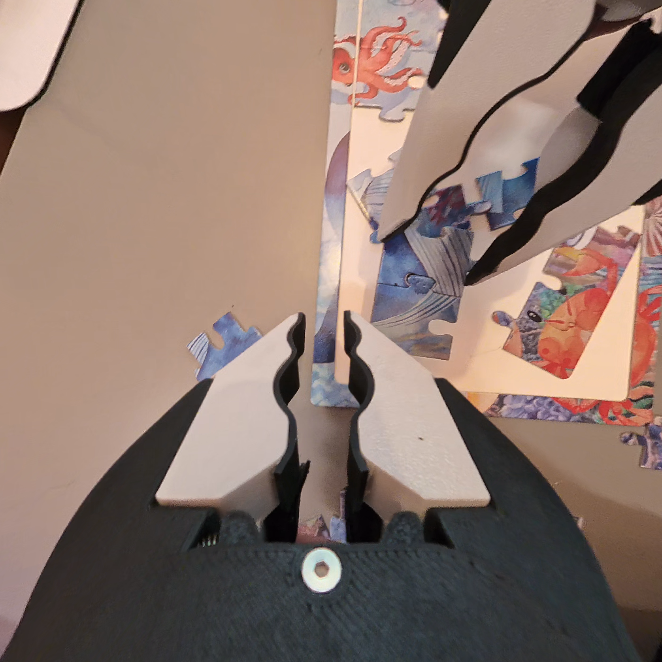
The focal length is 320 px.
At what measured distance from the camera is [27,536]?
18.7cm

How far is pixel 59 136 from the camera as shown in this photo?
19.8 cm

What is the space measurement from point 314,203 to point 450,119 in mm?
106

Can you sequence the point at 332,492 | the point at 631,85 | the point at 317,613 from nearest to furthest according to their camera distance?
the point at 317,613 → the point at 631,85 → the point at 332,492

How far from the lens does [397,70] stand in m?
0.206

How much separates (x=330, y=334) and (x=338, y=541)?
0.132 metres

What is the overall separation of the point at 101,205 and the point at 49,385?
11.6 cm

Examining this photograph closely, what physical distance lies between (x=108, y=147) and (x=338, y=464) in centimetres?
24.2

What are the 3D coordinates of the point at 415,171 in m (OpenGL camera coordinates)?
(0.031, 0.059, -0.124)

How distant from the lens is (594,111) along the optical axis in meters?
0.123

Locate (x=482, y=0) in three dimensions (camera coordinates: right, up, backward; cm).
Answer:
(3.9, 8.5, -8.9)

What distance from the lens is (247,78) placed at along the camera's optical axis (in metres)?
0.204

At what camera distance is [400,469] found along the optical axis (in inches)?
2.64

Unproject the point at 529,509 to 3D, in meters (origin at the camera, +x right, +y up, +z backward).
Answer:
(0.038, -0.035, -0.060)

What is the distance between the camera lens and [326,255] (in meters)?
0.202

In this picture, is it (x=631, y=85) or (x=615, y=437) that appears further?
(x=615, y=437)

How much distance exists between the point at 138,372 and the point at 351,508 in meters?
0.159

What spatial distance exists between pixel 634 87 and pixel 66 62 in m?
0.284

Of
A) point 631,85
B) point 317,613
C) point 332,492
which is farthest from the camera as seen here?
point 332,492

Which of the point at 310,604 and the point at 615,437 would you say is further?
the point at 615,437

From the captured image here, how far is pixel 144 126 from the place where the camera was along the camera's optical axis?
201 mm

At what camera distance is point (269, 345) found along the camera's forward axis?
0.109 m
